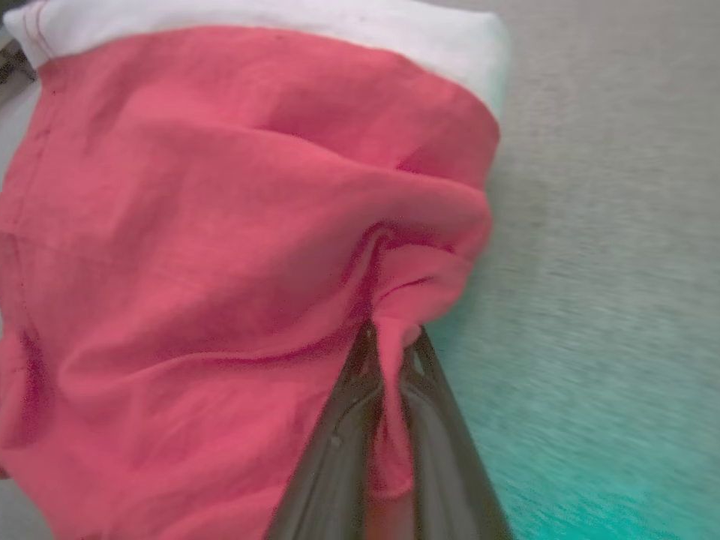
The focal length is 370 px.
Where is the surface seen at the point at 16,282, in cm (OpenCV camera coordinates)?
(-11.0, 0.4, 12.3)

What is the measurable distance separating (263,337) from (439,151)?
0.063 m

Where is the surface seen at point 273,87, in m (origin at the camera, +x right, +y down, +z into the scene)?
(-0.021, -0.044, 0.094)

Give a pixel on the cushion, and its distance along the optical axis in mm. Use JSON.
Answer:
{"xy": [206, 220], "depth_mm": 95}

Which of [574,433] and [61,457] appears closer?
[574,433]

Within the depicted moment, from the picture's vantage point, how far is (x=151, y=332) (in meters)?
0.097

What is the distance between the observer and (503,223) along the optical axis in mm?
114

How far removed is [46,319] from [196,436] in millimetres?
66

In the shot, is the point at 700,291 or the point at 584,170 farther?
the point at 584,170

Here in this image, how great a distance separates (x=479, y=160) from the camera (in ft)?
0.303

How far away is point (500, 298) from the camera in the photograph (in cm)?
10.4

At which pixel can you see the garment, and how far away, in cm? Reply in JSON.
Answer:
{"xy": [206, 263], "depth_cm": 9.2}

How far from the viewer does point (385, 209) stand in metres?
0.083

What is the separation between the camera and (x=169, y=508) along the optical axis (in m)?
0.087

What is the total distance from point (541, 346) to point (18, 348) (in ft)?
0.532

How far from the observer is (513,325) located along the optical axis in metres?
0.099

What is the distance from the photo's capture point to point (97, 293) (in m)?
0.107
